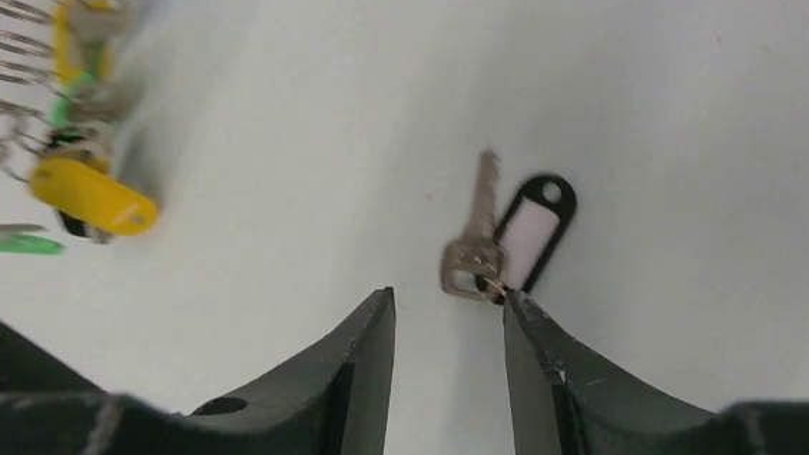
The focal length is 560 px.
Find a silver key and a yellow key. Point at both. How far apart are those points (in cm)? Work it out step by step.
Silver key: pixel (473, 256), depth ≈ 20.0 cm
Yellow key: pixel (66, 185), depth ≈ 21.2 cm
Gap in the image plane ≈ 15.7 cm
Depth gap = 21.2 − 20.0 = 1.2 cm
Distance = √(gap in the image plane² + depth gap²) = √(15.7² + 1.2²) = 15.7 cm
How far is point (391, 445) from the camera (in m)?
0.209
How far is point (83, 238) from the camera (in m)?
0.249
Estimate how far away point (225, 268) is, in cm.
23.1
